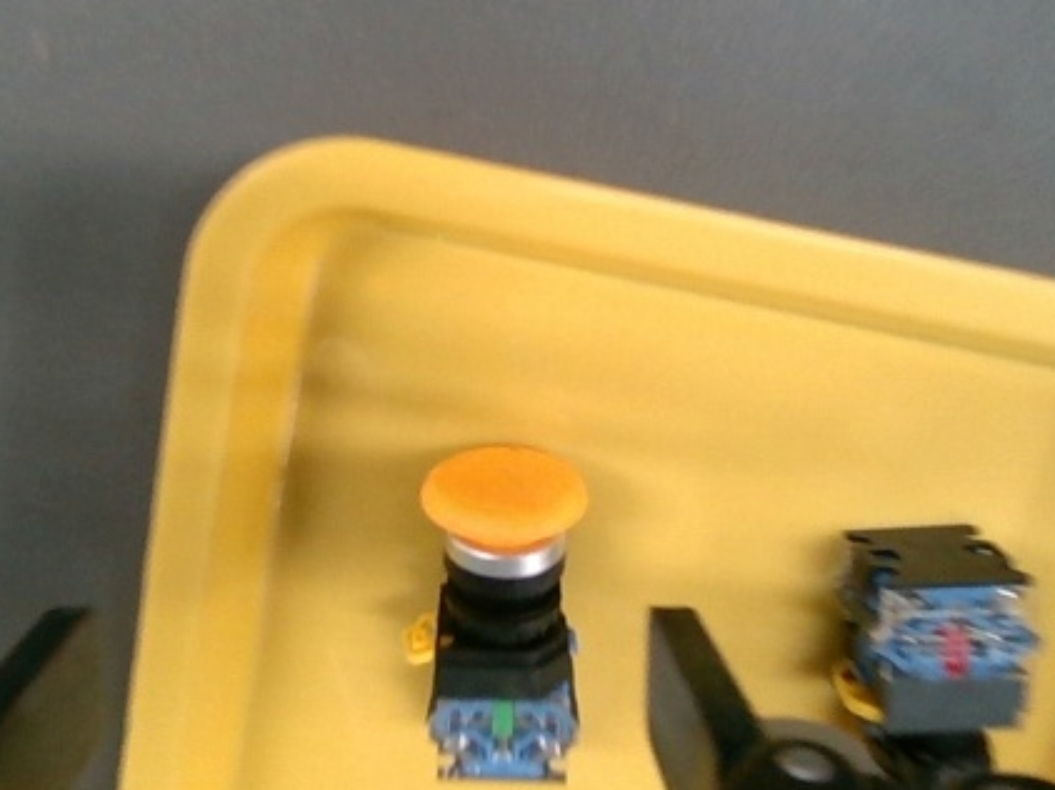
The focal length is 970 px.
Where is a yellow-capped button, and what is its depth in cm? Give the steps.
Position in the image: (501, 498)
Opposite edges: (421, 500), (586, 500)
Span in the image = 586 - 421 = 165 px
Actual span ~ 3.8 cm
Distance from the camera = focal length * actual span / span in the image = 970 * 3.8 / 165 = 22.3 cm
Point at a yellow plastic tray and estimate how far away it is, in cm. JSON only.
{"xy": [756, 388], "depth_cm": 24.0}
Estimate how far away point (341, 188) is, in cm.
20.9
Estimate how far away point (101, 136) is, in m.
0.24
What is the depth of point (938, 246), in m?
0.23
